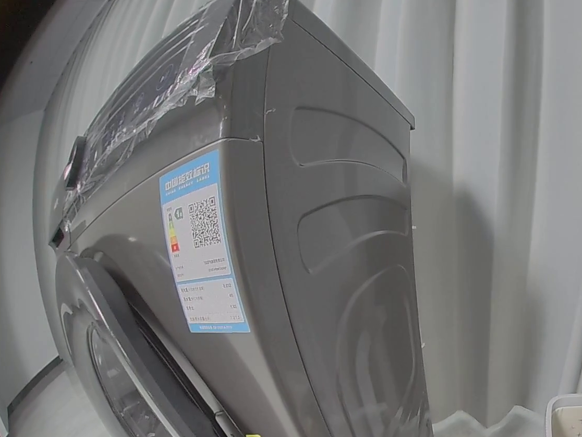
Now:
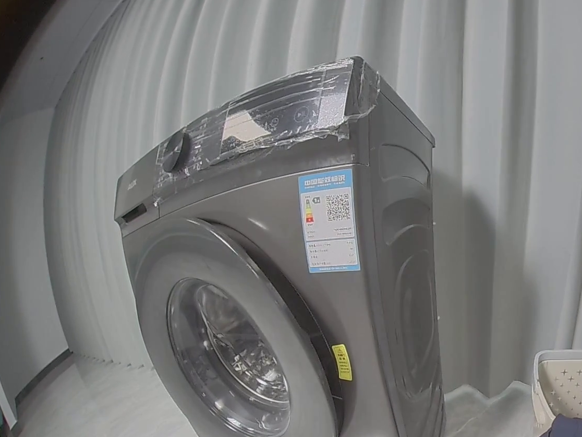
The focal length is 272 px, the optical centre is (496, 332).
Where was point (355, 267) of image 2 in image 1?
[243, 326]
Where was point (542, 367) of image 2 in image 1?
[555, 416]
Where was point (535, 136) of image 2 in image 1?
[543, 119]
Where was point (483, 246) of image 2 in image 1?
[478, 254]
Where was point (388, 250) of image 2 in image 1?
[314, 283]
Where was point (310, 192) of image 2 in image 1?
[171, 201]
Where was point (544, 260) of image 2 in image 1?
[552, 270]
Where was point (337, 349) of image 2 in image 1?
out of view
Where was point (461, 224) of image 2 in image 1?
[452, 226]
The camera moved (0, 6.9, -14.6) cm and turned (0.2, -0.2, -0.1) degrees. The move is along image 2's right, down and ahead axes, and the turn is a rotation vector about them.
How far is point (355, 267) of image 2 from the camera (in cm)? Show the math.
Match in image 1: (243, 326)
Lens distortion: too large to triangulate
Depth by eye: about 27.6 cm
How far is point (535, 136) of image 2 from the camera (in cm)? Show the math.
Match in image 1: (543, 119)
Lens distortion: too large to triangulate
Depth by eye: about 71.2 cm
